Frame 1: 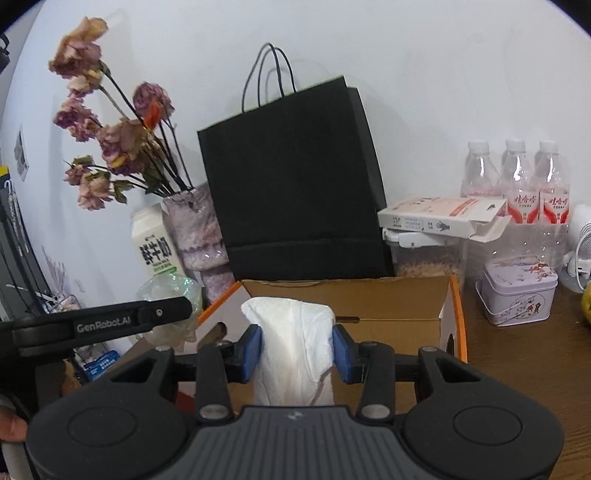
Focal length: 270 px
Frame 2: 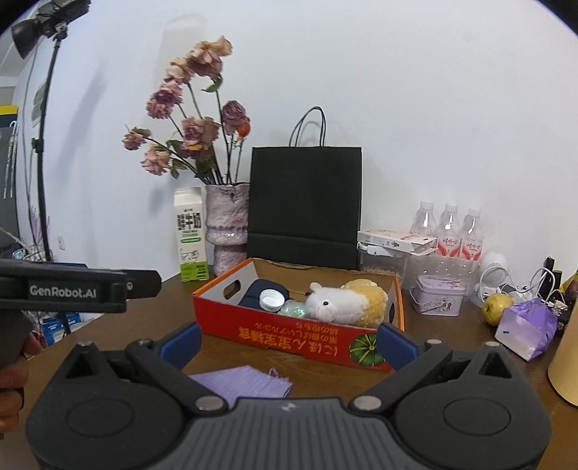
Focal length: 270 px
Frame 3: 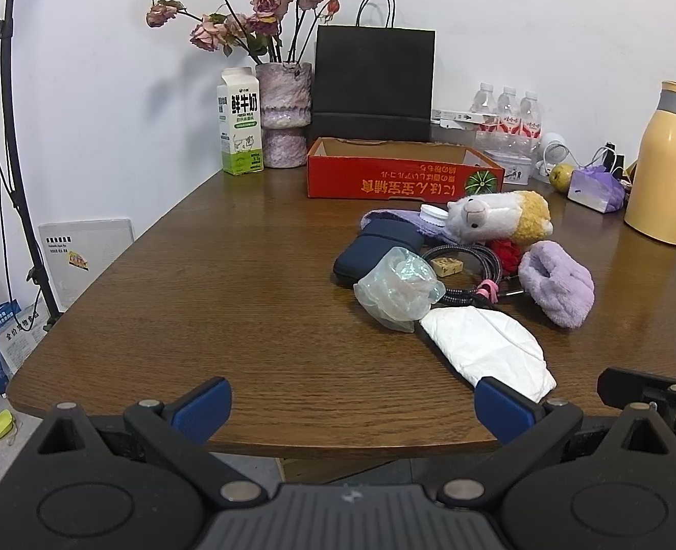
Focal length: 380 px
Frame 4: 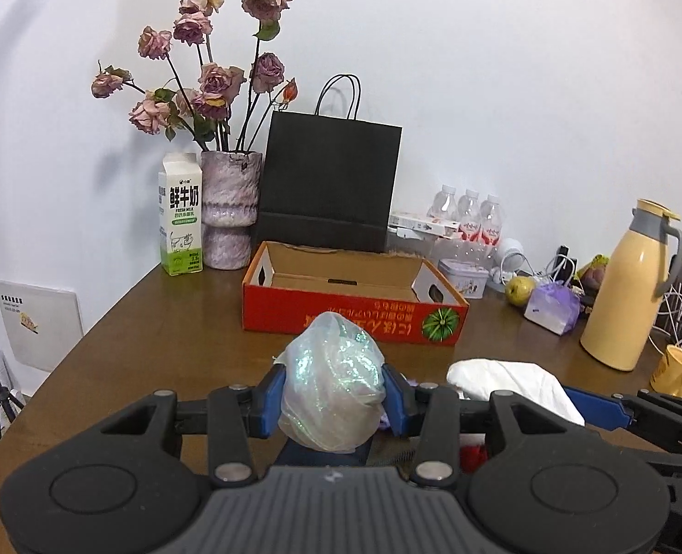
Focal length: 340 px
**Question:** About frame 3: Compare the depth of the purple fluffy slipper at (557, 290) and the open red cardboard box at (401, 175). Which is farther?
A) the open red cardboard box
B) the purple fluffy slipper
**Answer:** A) the open red cardboard box

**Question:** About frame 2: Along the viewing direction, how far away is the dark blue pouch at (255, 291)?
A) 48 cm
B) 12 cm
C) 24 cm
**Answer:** A) 48 cm

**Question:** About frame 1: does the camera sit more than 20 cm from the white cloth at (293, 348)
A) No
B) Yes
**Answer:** A) No

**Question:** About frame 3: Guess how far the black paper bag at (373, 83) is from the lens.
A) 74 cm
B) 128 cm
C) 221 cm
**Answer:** A) 74 cm

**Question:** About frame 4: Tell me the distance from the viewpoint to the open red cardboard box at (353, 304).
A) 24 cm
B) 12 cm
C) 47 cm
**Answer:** C) 47 cm

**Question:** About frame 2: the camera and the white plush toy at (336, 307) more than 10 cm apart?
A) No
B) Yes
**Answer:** B) Yes

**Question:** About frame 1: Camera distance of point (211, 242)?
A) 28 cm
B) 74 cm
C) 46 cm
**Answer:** C) 46 cm

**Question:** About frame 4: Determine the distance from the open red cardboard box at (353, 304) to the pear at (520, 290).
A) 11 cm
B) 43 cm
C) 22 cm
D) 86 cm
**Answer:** B) 43 cm

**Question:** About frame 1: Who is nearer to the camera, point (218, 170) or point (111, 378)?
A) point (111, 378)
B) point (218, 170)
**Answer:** A) point (111, 378)

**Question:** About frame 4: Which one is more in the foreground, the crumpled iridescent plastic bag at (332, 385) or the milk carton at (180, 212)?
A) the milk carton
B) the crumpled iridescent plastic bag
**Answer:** B) the crumpled iridescent plastic bag

